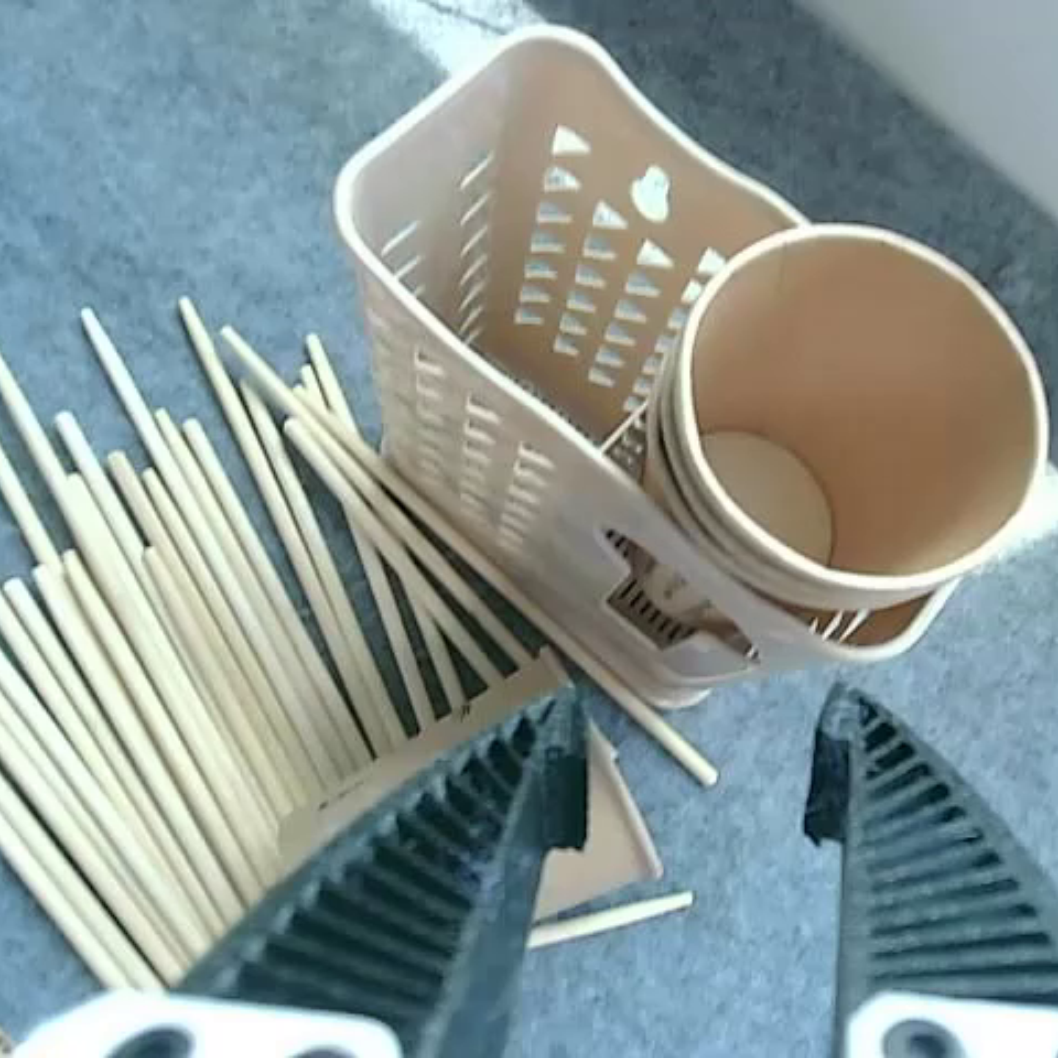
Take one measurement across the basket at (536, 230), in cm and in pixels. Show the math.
Real span ≈ 15.9 cm
Edges: (486, 62), (729, 679)
Span in pixels = √((729 - 486)² + (679 - 62)²) = 663 px
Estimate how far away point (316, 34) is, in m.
0.38
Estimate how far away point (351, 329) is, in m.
0.35
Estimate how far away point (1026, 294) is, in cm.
42.7
